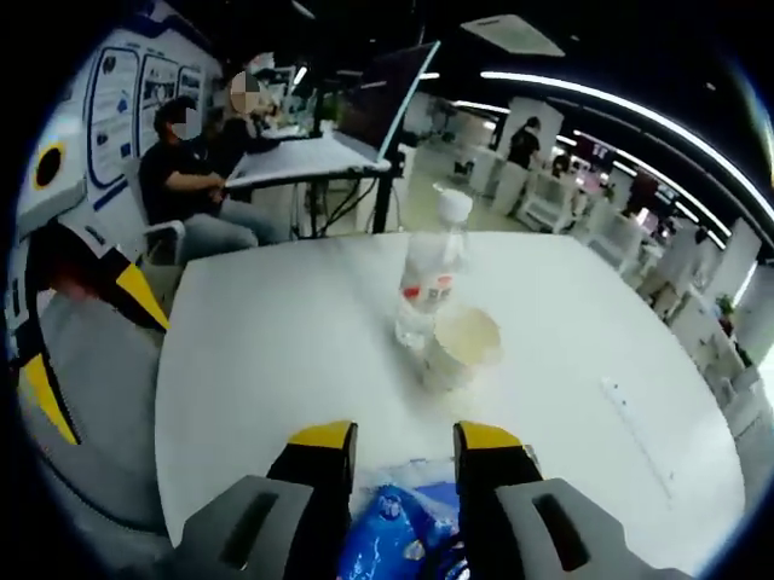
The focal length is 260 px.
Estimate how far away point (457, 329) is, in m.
0.228
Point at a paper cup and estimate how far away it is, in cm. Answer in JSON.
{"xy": [463, 344], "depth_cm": 21.5}
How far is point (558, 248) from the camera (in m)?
0.685
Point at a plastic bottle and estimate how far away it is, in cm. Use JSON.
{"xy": [437, 256], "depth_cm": 22.6}
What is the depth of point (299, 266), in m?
0.391
